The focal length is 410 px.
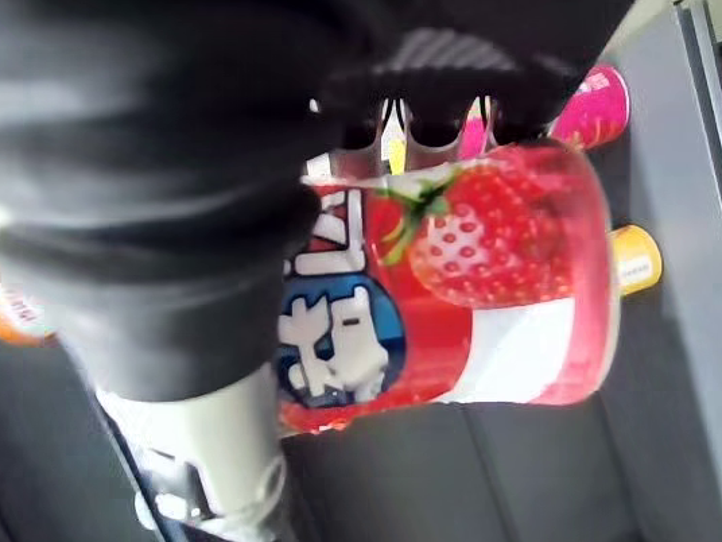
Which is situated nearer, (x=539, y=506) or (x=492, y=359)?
(x=492, y=359)

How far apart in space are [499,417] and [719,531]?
0.241m

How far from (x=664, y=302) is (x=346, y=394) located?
1.328 ft

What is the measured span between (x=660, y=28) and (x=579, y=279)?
32.1cm

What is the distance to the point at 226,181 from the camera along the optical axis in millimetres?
48

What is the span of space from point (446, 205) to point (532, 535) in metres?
0.639

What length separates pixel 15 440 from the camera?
1.571 feet

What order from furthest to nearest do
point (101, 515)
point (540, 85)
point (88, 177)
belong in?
point (101, 515), point (540, 85), point (88, 177)

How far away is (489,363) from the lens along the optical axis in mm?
96

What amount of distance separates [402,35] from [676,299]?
0.409m

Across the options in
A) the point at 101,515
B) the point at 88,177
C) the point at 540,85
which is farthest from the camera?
the point at 101,515

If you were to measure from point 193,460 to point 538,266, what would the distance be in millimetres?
78

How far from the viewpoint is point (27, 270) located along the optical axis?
0.048 m

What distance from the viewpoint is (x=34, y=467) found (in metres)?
0.482

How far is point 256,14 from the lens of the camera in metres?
0.045

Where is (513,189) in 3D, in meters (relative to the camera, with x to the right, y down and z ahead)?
(0.033, -0.018, 0.091)

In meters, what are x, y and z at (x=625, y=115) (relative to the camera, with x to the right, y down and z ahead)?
(0.219, -0.128, 0.349)

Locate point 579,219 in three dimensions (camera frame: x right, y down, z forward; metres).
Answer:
(0.047, -0.011, 0.089)

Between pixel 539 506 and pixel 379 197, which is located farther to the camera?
pixel 539 506

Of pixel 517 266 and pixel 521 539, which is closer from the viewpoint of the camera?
pixel 517 266

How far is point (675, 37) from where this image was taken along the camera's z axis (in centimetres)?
29.6

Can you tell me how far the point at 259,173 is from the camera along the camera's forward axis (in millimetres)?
51

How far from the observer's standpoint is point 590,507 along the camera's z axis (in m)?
0.555
